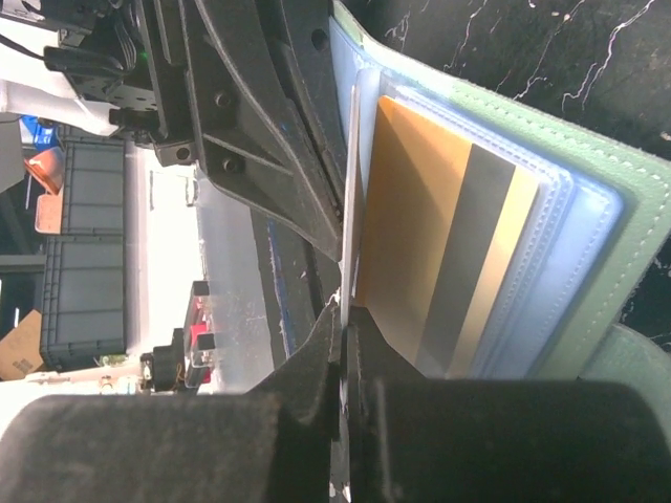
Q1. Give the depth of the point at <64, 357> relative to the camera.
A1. The depth is 207.7 centimeters.

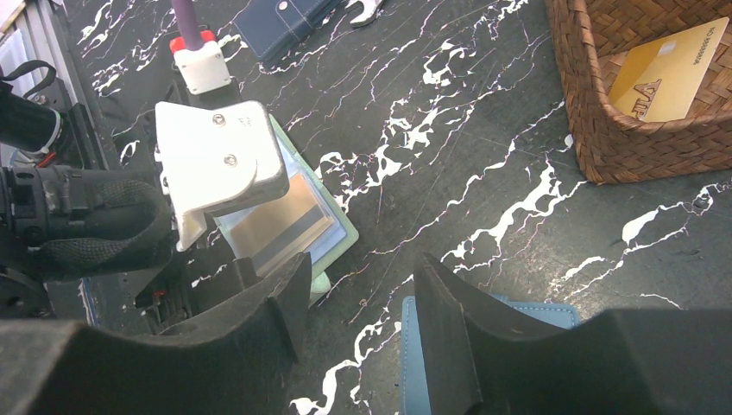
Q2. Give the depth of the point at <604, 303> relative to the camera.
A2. The depth is 22.6 centimeters.

